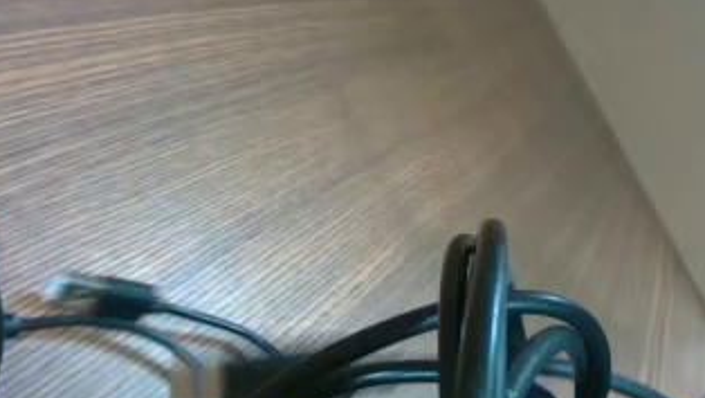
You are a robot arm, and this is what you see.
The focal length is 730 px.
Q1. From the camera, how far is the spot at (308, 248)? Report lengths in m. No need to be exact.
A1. About 0.34 m

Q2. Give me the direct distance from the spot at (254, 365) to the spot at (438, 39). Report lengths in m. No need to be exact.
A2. About 0.36 m

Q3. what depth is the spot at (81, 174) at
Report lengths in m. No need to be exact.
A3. About 0.26 m

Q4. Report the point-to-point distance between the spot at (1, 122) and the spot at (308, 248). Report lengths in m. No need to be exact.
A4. About 0.13 m

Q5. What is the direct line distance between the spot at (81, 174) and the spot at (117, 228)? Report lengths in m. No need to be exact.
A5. About 0.02 m

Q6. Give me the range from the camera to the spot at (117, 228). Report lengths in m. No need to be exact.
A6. About 0.26 m

